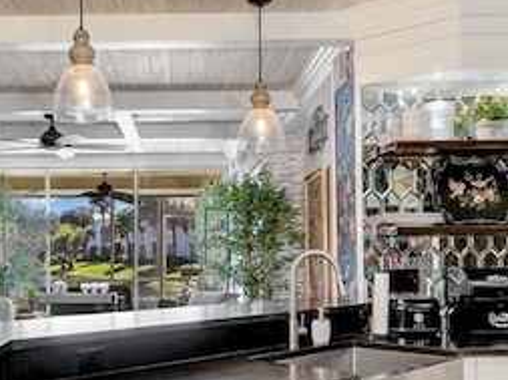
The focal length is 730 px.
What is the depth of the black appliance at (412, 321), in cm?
370.7
